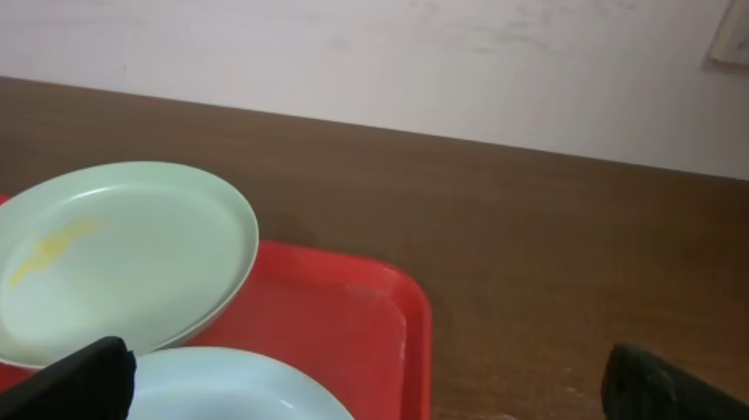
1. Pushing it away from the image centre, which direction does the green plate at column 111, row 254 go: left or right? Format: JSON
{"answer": "left"}
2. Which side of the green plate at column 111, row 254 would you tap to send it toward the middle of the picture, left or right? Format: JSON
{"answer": "left"}
